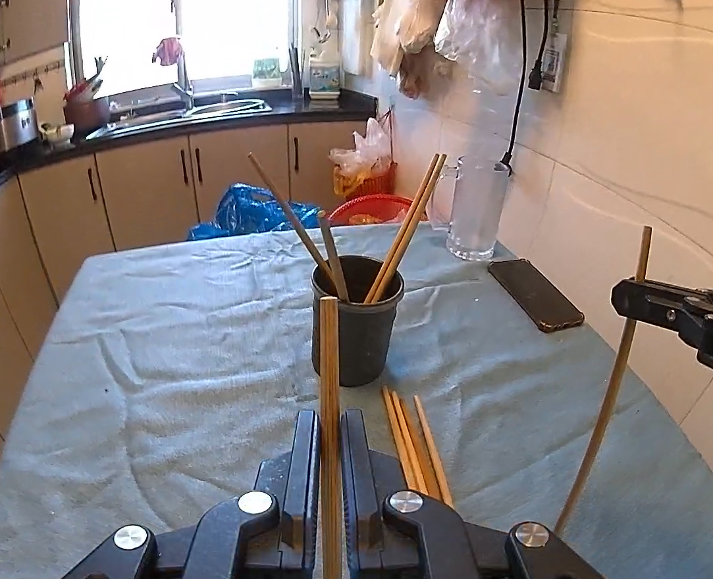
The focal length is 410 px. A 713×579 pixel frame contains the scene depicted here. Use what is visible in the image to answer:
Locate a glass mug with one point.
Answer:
(476, 208)

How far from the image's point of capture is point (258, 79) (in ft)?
5.816

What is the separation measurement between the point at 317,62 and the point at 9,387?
1838 mm

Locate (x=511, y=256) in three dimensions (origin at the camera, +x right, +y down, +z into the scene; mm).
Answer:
(262, -58, 647)

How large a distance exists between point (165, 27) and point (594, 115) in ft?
6.317

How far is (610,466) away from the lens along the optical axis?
0.994 feet

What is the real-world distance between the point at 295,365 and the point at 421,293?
0.208 m

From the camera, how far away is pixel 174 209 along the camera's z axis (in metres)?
1.427

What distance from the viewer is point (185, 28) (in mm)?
1559

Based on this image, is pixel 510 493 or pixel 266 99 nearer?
pixel 510 493

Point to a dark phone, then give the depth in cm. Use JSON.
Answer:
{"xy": [535, 295], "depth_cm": 53.4}

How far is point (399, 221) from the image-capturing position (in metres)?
1.090

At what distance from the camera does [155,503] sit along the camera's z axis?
9.96 inches

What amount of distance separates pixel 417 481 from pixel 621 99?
2.041ft

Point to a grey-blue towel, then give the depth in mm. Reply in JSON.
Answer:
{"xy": [176, 353], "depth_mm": 402}

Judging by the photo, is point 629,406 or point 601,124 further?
point 601,124

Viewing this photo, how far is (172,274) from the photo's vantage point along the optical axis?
0.539 metres

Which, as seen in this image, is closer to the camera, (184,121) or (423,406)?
(423,406)

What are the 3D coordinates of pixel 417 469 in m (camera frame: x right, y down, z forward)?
(0.050, 0.144, 0.300)

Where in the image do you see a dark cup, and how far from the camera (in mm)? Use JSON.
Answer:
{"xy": [355, 333], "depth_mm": 347}

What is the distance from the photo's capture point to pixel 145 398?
34.3cm
